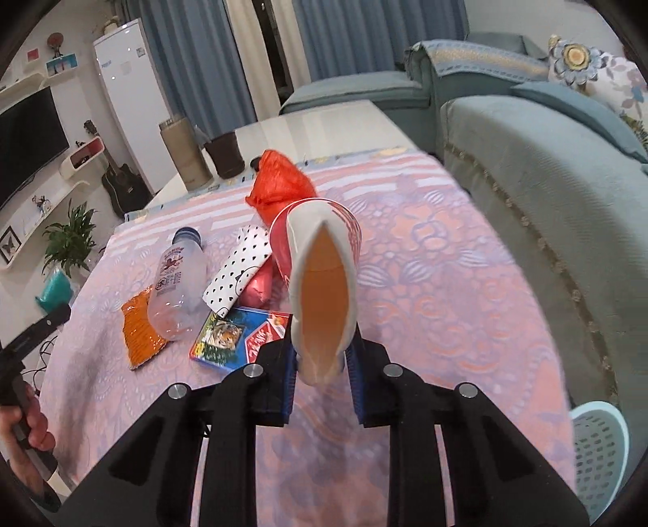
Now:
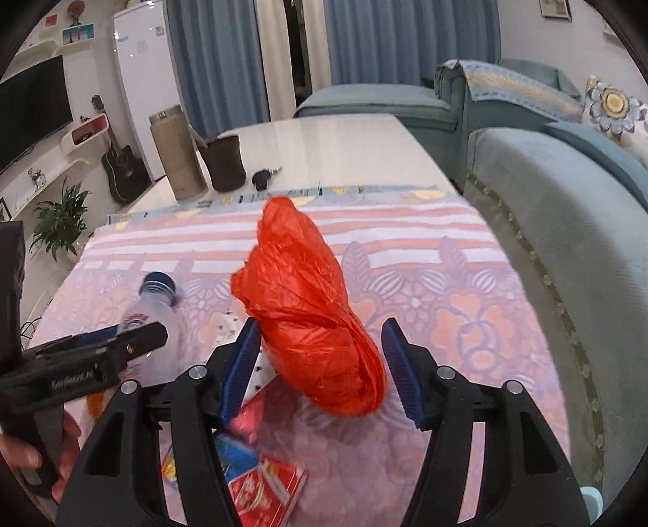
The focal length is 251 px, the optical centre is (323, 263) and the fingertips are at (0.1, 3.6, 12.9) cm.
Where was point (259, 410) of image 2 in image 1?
[268, 276]
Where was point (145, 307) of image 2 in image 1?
[180, 245]
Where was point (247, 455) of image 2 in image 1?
[259, 315]
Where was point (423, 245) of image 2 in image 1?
[384, 181]
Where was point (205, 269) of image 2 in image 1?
[222, 225]
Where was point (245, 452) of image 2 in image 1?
[258, 313]
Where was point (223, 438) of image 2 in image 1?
[242, 310]
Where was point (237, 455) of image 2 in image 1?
[252, 317]
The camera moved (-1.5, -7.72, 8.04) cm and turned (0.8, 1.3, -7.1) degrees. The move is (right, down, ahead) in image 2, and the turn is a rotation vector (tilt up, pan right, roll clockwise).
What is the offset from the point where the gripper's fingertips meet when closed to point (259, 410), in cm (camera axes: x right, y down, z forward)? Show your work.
Match in image 1: (268, 276)
Lens distortion: too large to triangulate
Estimated depth ≈ 12.4 cm
Right of the camera ≈ -3.7 cm
Down from the camera ≈ 8.5 cm
Offset = (right, down, depth) - fingertips = (-3.7, 8.5, 12.4) - (0.1, 3.6, 12.9) = (-3.8, 4.9, -0.5) cm
Between the fingers? no
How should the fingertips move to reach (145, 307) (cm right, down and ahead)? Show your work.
Match in image 1: (180, 245)
Lens distortion: too large to triangulate
Estimated depth ≈ 17.2 cm
Right of the camera ≈ -15.2 cm
Down from the camera ≈ 3.8 cm
Offset = (right, down, depth) - fingertips = (-15.2, 3.8, 17.2) - (0.1, 3.6, 12.9) = (-15.3, 0.2, 4.3) cm
Between the fingers? no
